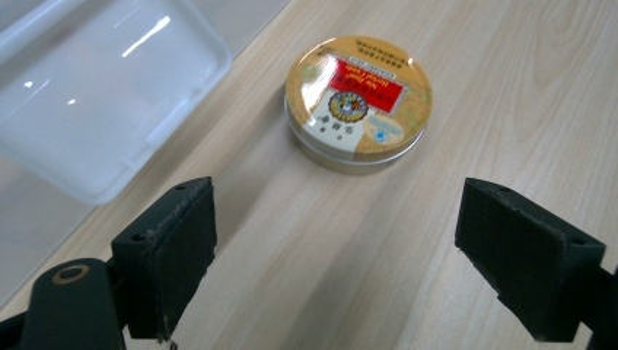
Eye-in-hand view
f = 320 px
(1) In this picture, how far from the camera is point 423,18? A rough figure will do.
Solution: About 8 inches.
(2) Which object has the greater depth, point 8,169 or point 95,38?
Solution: Point 8,169.
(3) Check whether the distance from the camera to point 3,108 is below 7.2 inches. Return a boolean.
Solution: True
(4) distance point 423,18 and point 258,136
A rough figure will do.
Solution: About 5 inches.
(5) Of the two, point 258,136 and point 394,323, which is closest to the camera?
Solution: Point 394,323.
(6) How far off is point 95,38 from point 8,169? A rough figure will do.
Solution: About 4 inches.
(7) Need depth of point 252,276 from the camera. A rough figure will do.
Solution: About 5 inches.
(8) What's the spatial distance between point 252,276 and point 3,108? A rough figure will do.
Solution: About 4 inches.
